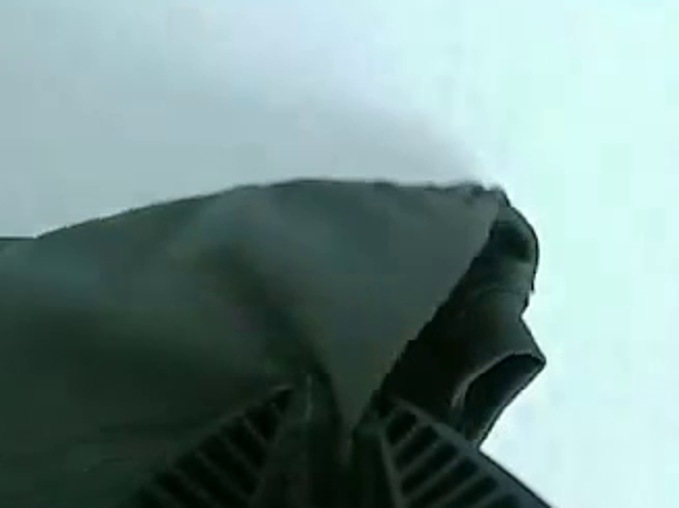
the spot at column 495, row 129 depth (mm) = 224
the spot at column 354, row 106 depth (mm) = 226
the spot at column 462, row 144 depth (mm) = 224
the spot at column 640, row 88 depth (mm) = 221
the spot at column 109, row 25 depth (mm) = 228
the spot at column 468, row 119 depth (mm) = 224
